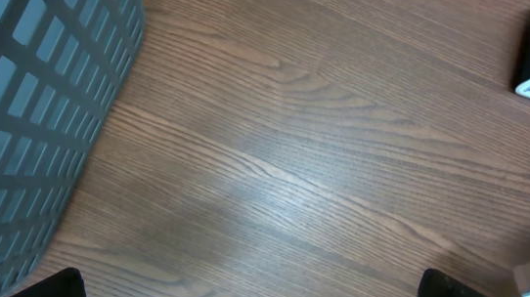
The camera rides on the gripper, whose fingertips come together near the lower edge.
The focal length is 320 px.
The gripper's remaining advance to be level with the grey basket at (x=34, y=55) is 4.6 inches.
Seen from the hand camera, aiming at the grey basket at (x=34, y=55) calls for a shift up.
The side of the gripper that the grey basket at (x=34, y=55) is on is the left.
